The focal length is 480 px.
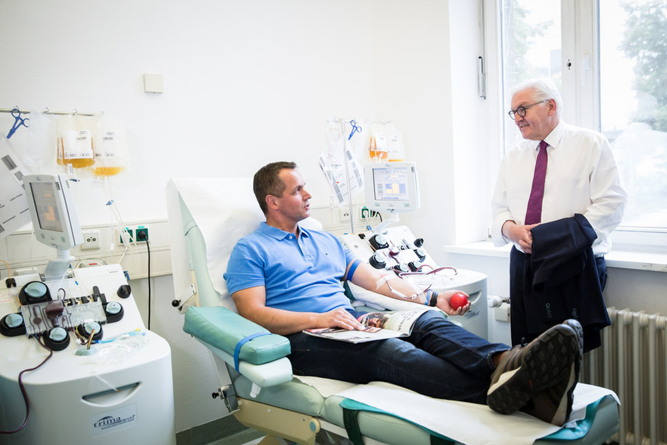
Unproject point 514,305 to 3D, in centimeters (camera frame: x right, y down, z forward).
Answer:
(76, 35, 201)

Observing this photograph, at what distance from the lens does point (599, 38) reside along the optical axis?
91.3 inches

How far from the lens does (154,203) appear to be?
2240 millimetres

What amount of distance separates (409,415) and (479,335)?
1094mm

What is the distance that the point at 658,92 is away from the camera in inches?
84.7

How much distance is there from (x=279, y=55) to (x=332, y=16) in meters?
0.50

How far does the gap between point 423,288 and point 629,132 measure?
4.03 ft

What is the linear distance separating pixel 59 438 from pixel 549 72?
263 centimetres

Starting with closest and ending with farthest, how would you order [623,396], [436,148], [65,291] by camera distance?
[65,291]
[623,396]
[436,148]

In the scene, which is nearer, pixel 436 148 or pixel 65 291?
pixel 65 291

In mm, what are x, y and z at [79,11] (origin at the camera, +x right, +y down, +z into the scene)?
(-1093, -907, 2064)

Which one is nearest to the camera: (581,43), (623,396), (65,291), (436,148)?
(65,291)

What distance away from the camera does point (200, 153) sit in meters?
2.39

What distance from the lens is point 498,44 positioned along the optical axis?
110 inches

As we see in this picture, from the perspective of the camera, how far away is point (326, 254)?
2.03 metres

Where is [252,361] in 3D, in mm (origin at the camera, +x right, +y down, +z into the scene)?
(-225, 386, 1338)

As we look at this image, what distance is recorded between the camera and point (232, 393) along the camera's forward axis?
1.59 meters

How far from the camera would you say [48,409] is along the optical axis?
1249mm

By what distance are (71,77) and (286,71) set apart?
111 centimetres

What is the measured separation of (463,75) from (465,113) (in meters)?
0.22

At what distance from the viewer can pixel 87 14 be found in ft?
6.84
